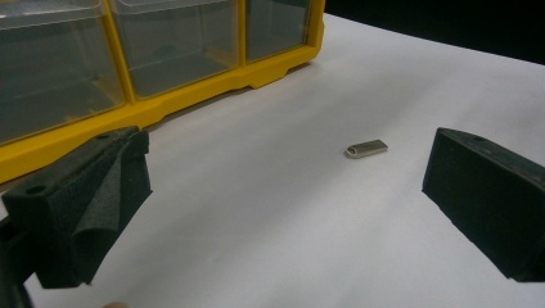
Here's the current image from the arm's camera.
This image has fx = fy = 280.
organizer (x, y) - (160,104)
the spot at pixel (364,270) to the spot at pixel (356,40) dist - 43.8 cm
